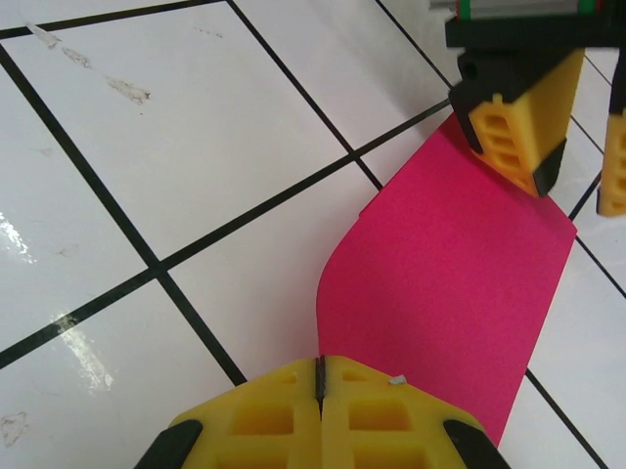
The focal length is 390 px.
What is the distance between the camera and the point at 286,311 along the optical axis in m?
0.135

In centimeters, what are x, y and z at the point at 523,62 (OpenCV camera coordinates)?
(7.0, -5.9, 12.7)

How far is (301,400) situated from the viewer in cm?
7.0

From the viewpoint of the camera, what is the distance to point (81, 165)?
0.126 meters

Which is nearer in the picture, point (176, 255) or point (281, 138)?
point (176, 255)

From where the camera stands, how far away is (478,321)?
0.513ft

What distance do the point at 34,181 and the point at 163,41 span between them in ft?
0.264

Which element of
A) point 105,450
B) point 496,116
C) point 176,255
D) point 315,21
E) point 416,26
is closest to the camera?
point 105,450

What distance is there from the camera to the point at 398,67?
0.219m

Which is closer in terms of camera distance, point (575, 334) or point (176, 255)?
point (176, 255)

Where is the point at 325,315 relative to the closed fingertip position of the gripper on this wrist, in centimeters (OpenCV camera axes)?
(0.2, -0.8, 4.0)

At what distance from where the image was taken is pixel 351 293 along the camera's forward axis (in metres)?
0.139

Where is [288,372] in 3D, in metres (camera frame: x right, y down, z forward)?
(-0.005, 0.028, 0.082)

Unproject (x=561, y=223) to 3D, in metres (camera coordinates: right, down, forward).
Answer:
(0.130, -0.008, 0.200)

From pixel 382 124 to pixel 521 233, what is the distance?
8.6 cm

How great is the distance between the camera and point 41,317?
4.16 inches

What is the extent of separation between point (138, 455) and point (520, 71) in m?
0.165

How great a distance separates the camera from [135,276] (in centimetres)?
12.0

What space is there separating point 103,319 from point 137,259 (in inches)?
0.81

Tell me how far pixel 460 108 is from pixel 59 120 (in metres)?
0.147

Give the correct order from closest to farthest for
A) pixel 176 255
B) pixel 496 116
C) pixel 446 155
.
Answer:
pixel 176 255 < pixel 496 116 < pixel 446 155

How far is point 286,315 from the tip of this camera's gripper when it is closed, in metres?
0.044

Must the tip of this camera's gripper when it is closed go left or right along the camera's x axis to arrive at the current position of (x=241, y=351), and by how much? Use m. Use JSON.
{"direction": "left", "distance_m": 0.025}

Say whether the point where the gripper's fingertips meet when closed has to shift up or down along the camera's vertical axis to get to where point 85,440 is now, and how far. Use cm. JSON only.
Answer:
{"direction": "down", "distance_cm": 1.8}

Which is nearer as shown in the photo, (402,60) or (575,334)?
(575,334)

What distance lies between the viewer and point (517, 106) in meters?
0.135

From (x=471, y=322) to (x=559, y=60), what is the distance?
0.104 m
